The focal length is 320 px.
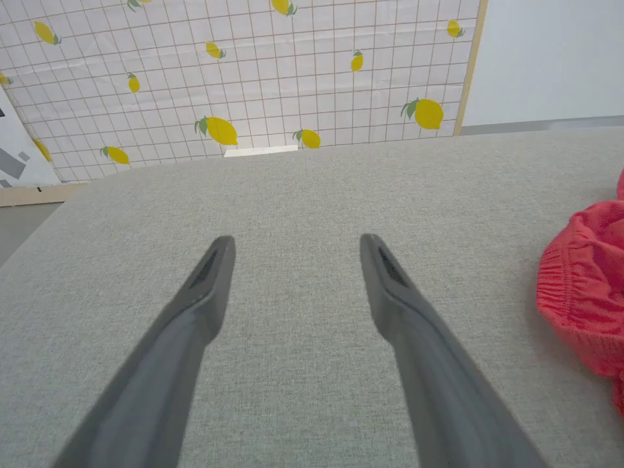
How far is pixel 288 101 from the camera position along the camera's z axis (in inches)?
34.00

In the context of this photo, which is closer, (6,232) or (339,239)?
(339,239)

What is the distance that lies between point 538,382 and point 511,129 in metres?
1.22

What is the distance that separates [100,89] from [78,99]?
3.01 inches

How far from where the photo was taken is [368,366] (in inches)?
7.59

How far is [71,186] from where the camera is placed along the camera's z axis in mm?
990

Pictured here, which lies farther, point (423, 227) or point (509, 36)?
point (509, 36)

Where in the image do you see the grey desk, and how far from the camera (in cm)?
(287,189), 34.0 cm

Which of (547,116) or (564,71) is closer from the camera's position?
(564,71)

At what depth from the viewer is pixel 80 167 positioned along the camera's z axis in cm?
95.1

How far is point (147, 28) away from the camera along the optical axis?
0.72 meters

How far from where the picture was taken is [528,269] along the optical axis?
239 millimetres

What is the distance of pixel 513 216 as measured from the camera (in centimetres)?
28.5

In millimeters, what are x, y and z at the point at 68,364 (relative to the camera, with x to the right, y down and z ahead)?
(-166, 90, 202)

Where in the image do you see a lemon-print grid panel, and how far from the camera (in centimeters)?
(261, 84), 82.8 centimeters

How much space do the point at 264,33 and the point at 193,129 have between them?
0.33 meters

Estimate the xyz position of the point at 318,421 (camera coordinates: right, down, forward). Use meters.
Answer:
(0.003, 0.101, 0.173)

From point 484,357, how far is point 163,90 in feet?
3.04

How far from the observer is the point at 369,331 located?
0.21 meters
